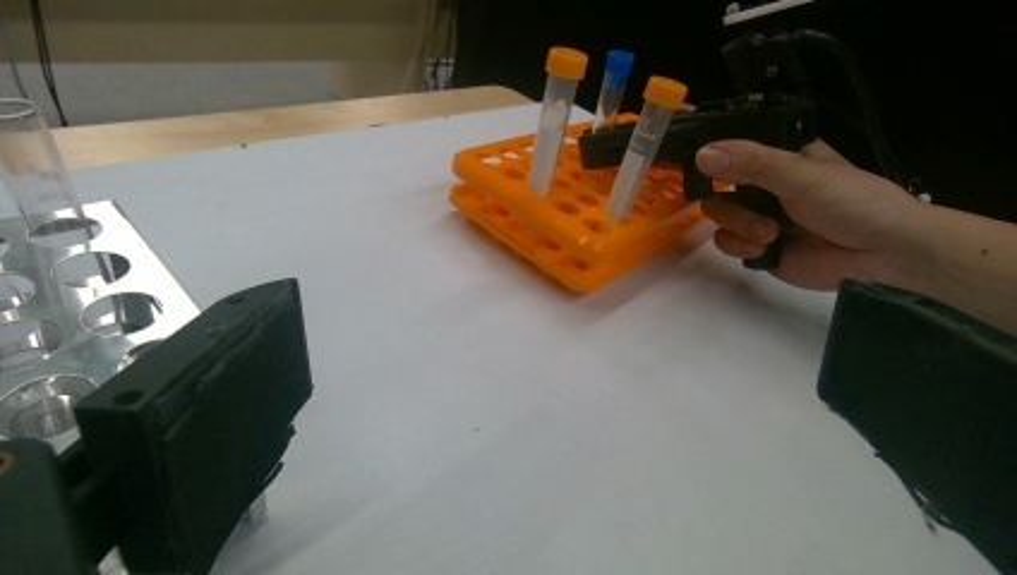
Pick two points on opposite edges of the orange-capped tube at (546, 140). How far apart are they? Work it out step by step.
Physical span ≈ 8.1 cm
Edge pixels: (534, 191), (570, 49)
Apparent span = √((570 − 534)² + (191 − 49)²) = 146 px
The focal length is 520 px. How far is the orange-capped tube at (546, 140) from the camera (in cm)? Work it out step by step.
Distance = focal length × physical span / apparent span = 520 × 8.1 / 146 = 28.8 cm
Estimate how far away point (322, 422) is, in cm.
21.8
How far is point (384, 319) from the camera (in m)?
0.275
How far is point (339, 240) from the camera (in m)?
0.319
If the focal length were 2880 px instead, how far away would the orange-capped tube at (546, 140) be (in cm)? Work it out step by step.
Distance = focal length × physical span / apparent span = 2880 × 8.1 / 146 = 159.8 cm
